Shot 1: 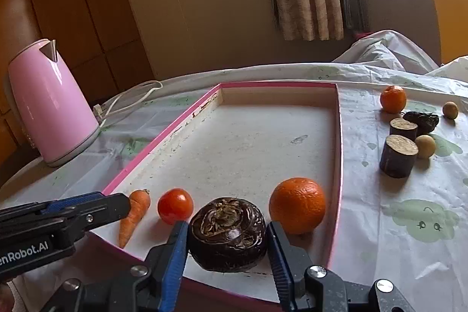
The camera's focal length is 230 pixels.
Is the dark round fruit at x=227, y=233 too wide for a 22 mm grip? yes
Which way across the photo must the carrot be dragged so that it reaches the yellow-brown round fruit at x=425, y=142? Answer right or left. right
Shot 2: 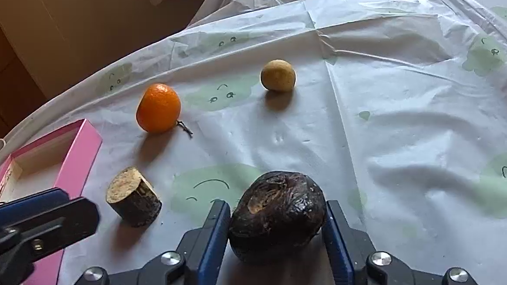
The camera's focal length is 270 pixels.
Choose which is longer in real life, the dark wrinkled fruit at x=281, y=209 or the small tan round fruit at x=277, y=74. the dark wrinkled fruit
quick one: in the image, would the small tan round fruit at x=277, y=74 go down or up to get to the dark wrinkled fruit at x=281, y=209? down
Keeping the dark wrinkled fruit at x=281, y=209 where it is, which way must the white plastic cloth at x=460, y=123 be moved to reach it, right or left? left
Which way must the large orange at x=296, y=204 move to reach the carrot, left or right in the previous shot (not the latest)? left
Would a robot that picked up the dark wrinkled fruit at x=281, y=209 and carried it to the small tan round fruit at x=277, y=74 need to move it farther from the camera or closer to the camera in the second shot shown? farther
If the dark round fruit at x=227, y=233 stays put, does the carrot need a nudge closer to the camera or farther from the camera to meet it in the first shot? closer
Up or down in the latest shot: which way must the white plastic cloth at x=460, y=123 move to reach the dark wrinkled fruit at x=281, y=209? down
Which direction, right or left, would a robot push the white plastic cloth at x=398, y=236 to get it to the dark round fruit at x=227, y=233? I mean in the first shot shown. left
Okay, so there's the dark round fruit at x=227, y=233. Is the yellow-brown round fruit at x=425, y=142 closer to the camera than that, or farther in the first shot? farther
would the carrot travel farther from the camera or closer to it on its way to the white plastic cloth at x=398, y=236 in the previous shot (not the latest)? closer
